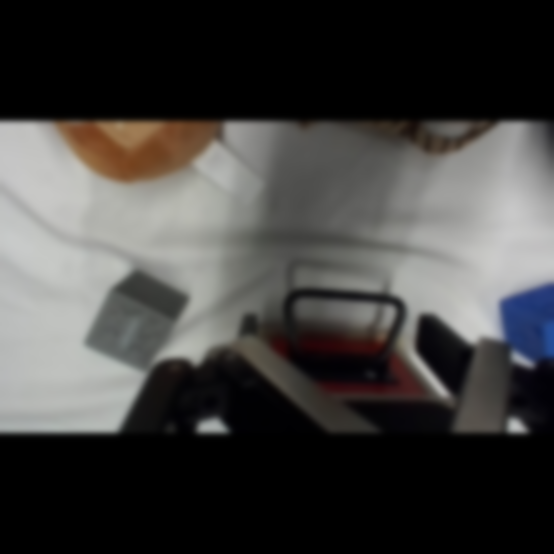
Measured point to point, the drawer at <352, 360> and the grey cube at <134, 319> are 18.6 cm apart.
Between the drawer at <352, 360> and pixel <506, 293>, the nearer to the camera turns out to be the drawer at <352, 360>.
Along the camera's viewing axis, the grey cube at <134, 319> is 24.2 cm out.
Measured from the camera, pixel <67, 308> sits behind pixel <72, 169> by 3.8 cm.
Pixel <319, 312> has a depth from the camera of 30.1 cm.
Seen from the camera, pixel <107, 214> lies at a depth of 26.3 cm.
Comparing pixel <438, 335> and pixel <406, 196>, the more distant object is pixel <406, 196>.
